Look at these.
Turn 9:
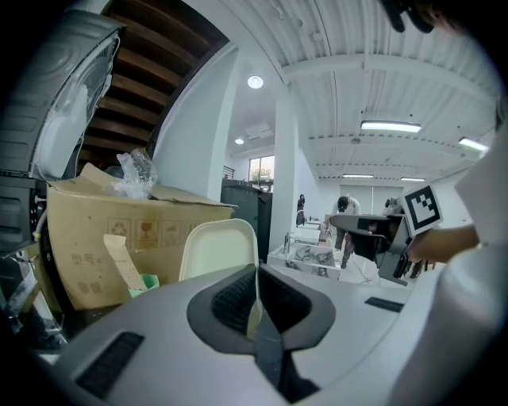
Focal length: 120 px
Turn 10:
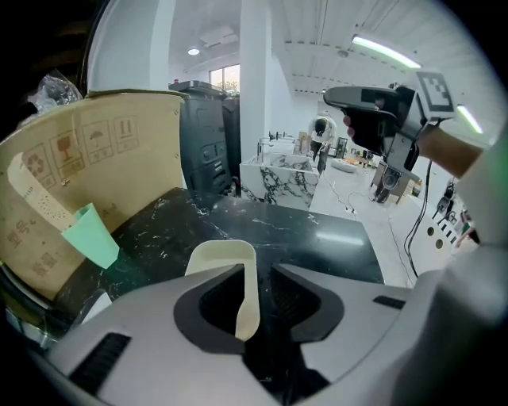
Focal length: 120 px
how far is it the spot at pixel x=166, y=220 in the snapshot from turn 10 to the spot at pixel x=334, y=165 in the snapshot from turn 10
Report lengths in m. 4.23 metres.
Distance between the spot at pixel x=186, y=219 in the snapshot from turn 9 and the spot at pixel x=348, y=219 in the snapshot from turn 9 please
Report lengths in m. 0.37 metres.
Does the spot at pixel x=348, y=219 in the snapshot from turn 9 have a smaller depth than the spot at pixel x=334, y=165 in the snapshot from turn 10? Yes.
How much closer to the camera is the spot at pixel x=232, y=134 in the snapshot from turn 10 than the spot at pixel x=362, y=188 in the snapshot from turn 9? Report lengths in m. 2.84 metres.
